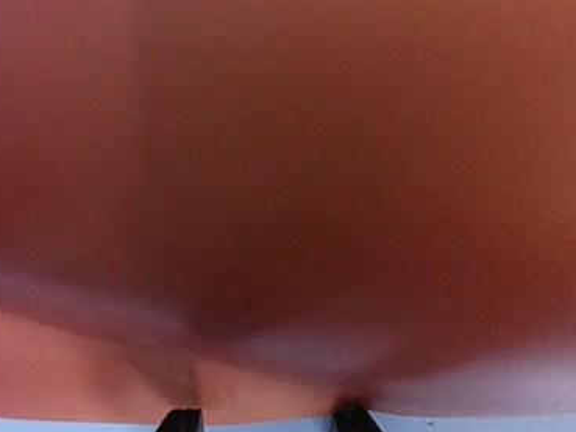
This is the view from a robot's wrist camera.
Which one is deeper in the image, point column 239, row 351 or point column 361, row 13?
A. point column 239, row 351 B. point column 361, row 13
A

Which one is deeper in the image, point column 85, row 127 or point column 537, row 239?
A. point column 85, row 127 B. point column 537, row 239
A

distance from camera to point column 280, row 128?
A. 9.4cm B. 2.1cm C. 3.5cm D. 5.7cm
A

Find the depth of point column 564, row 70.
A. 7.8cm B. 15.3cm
A

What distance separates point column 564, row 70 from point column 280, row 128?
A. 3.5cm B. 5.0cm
B

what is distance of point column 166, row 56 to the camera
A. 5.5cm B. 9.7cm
B

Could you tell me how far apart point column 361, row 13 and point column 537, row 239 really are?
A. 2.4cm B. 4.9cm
B

